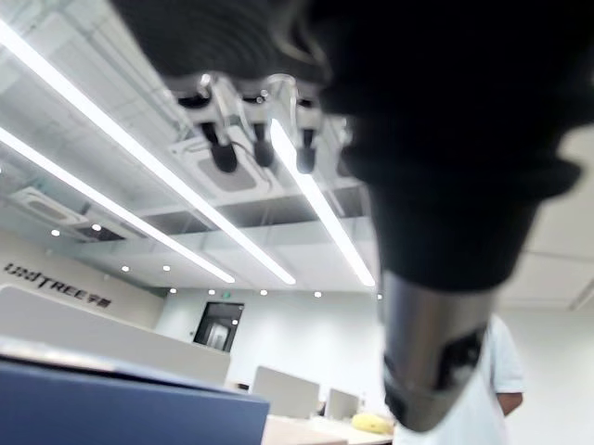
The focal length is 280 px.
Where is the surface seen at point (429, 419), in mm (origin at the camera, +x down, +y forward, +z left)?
(54, 80, -36)

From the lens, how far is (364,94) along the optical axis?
0.148ft

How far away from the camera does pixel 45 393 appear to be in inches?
3.40

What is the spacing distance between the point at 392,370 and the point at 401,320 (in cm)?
1.9

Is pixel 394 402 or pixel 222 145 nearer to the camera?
pixel 394 402

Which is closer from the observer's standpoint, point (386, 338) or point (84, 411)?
point (386, 338)

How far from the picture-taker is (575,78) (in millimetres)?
36

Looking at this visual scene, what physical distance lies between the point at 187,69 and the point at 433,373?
0.293 ft

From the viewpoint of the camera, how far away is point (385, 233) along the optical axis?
0.200 ft

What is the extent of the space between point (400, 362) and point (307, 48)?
0.07 metres

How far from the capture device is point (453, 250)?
52mm

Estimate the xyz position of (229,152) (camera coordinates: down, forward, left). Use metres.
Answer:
(-0.046, 0.161, 0.042)

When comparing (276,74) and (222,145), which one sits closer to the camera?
(276,74)

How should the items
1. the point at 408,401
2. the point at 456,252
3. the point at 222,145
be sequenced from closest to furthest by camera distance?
1. the point at 456,252
2. the point at 408,401
3. the point at 222,145

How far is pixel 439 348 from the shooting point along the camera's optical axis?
6.2cm

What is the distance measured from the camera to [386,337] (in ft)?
0.22

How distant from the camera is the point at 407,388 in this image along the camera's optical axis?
7.2cm

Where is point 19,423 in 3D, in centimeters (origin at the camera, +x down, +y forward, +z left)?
(5.6, 8.0, 8.3)

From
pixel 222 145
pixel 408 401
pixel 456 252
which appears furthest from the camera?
pixel 222 145

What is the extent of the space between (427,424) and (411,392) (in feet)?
0.08

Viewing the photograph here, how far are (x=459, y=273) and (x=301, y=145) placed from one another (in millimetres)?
118

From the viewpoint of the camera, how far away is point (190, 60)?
0.198 feet

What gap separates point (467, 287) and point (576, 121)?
0.103 feet
